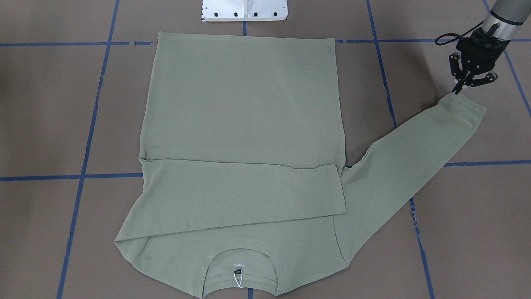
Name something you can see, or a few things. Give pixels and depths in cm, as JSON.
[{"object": "green long-sleeve shirt", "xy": [249, 190], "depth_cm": 80.8}]
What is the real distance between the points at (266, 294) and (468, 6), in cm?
107.8
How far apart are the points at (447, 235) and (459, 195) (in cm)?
11.1
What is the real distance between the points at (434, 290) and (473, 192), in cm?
26.5
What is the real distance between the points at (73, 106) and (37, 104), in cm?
9.3
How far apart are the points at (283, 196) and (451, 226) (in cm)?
40.7
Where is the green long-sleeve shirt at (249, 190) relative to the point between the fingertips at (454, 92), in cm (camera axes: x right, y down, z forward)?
-56.4, 25.1, -12.5
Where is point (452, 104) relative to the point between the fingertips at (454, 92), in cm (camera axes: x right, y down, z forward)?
-0.3, 3.4, 0.4
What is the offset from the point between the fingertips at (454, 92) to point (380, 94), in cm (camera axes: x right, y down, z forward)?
-20.3, 0.4, 1.1
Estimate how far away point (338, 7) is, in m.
1.067
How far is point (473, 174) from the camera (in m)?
0.853
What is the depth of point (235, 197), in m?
0.801
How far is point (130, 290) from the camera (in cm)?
71.3
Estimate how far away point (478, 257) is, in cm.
77.4
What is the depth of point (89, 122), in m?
0.873
